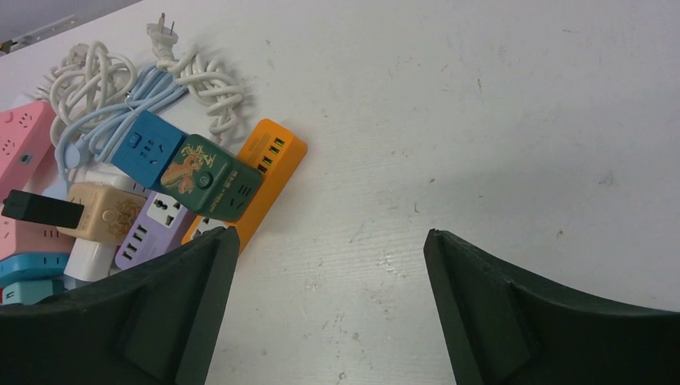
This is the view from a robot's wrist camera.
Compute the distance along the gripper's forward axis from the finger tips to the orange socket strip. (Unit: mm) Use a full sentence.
The along-axis distance from the fingertips to the orange socket strip works out to 166 mm.
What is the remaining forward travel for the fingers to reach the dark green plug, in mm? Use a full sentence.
In the gripper's forward direction, the gap from the tips to the dark green plug measures 104 mm.
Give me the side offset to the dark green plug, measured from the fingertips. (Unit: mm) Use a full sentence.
I need to move sideways to line up with the dark green plug, and the move is 98 mm left.
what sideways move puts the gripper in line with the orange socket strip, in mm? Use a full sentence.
The left/right gap between the gripper fingers and the orange socket strip measures 59 mm left.
